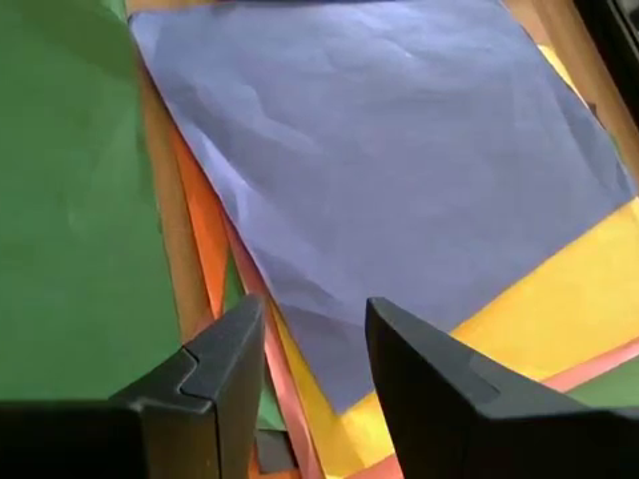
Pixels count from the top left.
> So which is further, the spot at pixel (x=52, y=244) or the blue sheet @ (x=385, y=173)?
Of the two, the spot at pixel (x=52, y=244) and the blue sheet @ (x=385, y=173), the farther is the blue sheet @ (x=385, y=173).
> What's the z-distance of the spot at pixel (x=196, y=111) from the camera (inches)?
The distance between the lens and the spot at pixel (x=196, y=111) is 8.9 inches.
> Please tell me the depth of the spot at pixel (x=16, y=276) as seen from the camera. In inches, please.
Measured from the camera, the spot at pixel (x=16, y=276) is 6.7 inches away.
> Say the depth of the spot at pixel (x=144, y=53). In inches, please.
The distance between the lens and the spot at pixel (x=144, y=53) is 8.8 inches.
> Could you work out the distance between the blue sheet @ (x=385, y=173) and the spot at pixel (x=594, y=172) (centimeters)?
Measured point to point, the blue sheet @ (x=385, y=173) and the spot at pixel (x=594, y=172) are 18.2 centimeters apart.
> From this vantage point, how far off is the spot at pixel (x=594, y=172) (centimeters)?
Along the camera's viewing axis, the spot at pixel (x=594, y=172) is 34.0 centimeters out.
